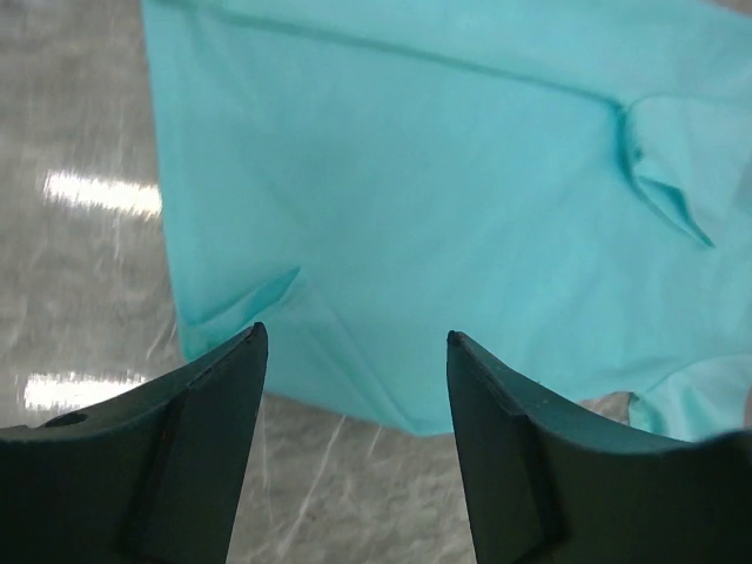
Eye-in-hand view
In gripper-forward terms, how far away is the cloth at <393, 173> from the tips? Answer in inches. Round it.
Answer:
7
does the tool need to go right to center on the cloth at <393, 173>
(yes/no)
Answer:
yes
